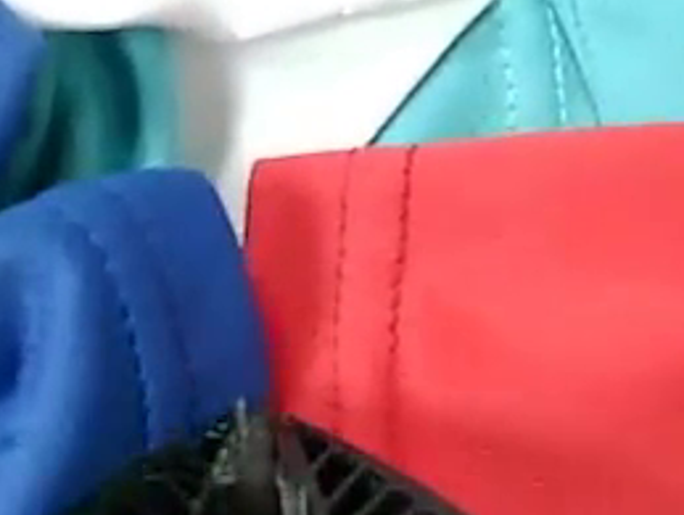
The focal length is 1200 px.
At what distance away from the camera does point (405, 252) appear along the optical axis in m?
0.133

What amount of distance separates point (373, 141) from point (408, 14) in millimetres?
15

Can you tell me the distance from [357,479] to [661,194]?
4.8 centimetres

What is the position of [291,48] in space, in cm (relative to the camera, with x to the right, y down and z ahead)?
(-0.6, -2.4, 13.9)

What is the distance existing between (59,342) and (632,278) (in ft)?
0.205

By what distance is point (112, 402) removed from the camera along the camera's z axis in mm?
113

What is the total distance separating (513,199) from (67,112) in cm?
5.0

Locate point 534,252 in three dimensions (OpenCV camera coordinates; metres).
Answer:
(0.021, -0.001, 0.134)

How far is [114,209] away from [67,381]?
1.8 centimetres

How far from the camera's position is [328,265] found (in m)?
0.133

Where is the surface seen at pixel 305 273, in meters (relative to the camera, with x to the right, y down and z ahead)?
(-0.004, 0.002, 0.134)

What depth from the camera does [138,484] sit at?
111 mm

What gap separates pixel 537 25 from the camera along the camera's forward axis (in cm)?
14.6

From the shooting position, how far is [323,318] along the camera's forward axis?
0.133 meters

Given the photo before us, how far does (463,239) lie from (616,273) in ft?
0.056

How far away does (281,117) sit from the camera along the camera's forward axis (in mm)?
141

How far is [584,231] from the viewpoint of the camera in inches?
5.26

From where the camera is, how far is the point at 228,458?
0.389ft
